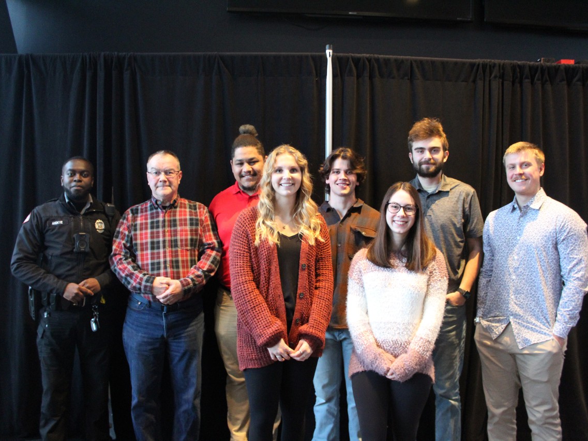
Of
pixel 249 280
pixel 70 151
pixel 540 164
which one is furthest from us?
pixel 70 151

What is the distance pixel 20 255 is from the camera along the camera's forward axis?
2488mm

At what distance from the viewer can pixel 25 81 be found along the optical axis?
2892mm

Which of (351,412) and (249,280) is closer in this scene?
(249,280)

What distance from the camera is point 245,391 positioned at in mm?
2607

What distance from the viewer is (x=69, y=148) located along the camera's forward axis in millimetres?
2873

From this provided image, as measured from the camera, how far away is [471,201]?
2.40 m

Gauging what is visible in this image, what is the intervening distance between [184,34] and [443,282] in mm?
2420

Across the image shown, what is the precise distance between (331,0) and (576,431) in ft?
11.1

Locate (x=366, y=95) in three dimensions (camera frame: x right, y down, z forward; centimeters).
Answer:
(48, -83, 291)

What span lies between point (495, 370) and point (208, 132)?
2239 millimetres

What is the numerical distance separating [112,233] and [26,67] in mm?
1299

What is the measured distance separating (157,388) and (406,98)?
7.80 ft

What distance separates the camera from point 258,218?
2002 mm

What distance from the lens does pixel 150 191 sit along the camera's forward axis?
292cm

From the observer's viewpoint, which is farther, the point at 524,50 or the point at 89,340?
the point at 524,50

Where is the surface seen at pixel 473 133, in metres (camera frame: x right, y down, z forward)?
(1.22, -0.59, 2.96)

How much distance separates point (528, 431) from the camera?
2925 millimetres

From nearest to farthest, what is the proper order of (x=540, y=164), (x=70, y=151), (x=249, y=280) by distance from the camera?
(x=249, y=280) → (x=540, y=164) → (x=70, y=151)

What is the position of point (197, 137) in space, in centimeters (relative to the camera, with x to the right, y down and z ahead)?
(-64, -55, 291)

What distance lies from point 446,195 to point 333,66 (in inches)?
46.1

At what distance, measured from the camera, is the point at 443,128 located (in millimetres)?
2954
